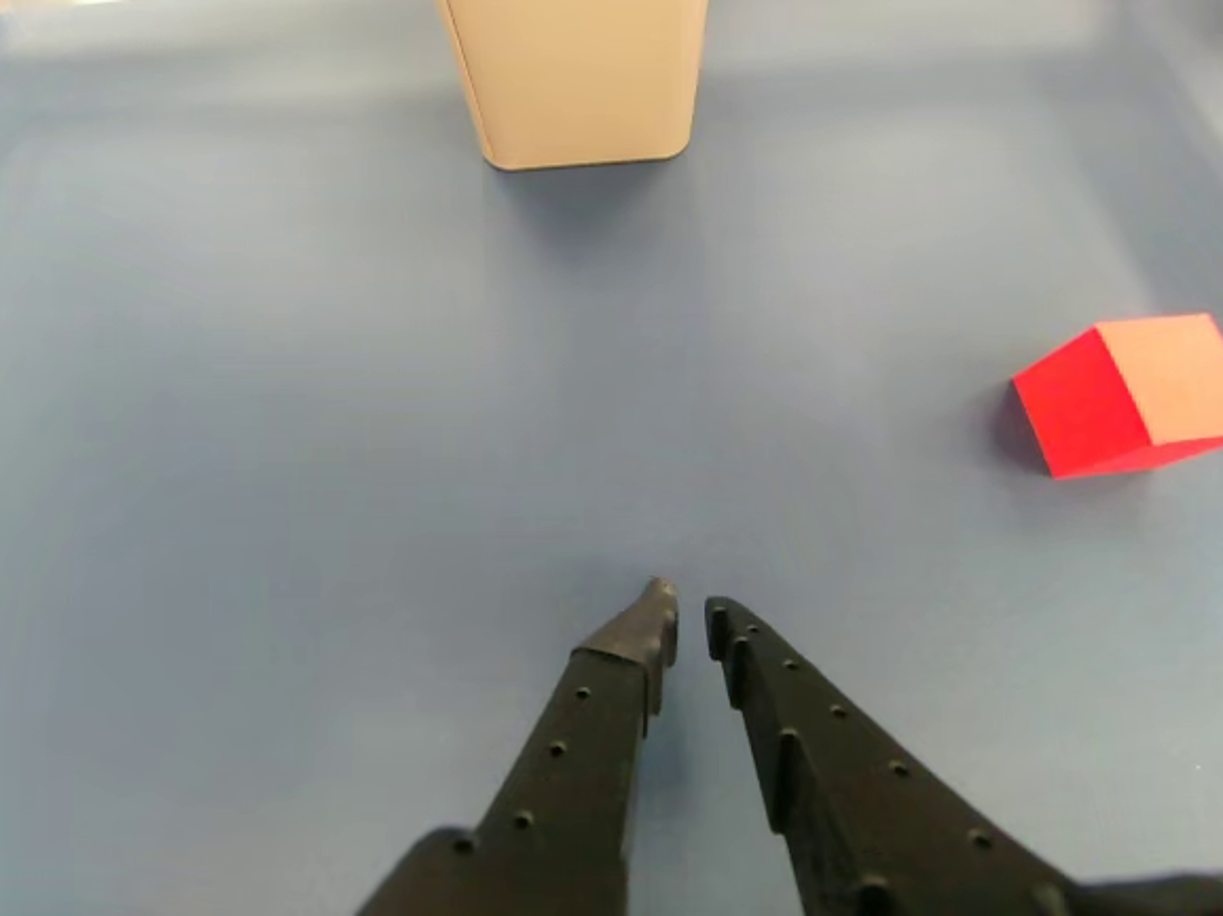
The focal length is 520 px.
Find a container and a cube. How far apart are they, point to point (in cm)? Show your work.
Container: pixel (572, 26), depth ~ 14.4 cm
Cube: pixel (1137, 392), depth ~ 11.6 cm
Offset in the image plane ~ 16.5 cm
Depth offset = 14.4 - 11.6 = 2.8 cm
Straight-line distance = sqrt(offset in the image plane**2 + depth offset**2) = sqrt(16.5**2 + 2.8**2) = 16.7 cm
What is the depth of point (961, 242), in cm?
16.9
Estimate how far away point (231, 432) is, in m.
0.16
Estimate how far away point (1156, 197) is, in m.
0.17
